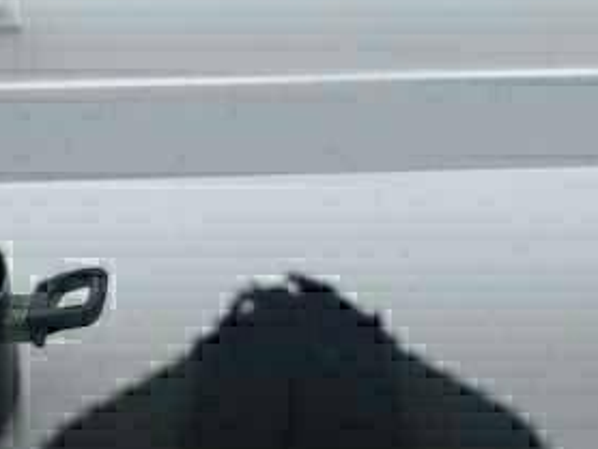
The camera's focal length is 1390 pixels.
What's nearer the camera in this picture, pixel (108, 80) or pixel (63, 299)?
Pixel (63, 299)
From where this photo was taken, how far away is pixel (439, 84)?
116.9 cm
What distance is pixel (304, 39) from the camera at?
114.7 cm
How much distance separates the camera from pixel (418, 48)?
115.3 cm
From where this photo was taken, how far away is pixel (263, 166)?
120.0 cm
What distance separates pixel (63, 299) from pixel (108, 80)?
25.5 cm
From where this photo was taken, how far away is pixel (102, 54)?
114.9 cm
Can you measure pixel (439, 84) to pixel (418, 48)?
3.8 cm
